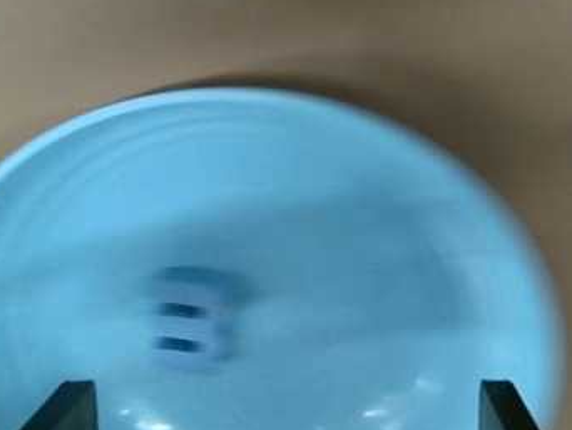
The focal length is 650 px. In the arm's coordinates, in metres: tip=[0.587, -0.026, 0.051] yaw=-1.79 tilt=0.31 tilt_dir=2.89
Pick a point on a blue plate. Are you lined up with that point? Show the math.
Blue plate: at (286, 288)
Spot straight below the gripper: (300, 278)
Offset right in the image ≈ -0.005 m
Offset up in the image ≈ -0.004 m
Image right, in the arm's axes = (cos(yaw), sin(yaw)) = (cos(-1.79), sin(-1.79)) = (-0.217, -0.976)
Image up, in the arm's axes = (-sin(yaw), cos(yaw)) = (0.976, -0.217)
Move = offset right × image right + offset up × image up = -0.005 × (-0.217, -0.976) + (-0.004) × (0.976, -0.217) = (-0.003, 0.006) m
New position = tip + move = (0.587, -0.026) + (-0.003, 0.006) = (0.584, -0.020) m
Distance to move = √((-0.003)² + 0.006²) = 0.007 m
Lined up (within 0.02 m)? 0.007 < 0.02, so yes
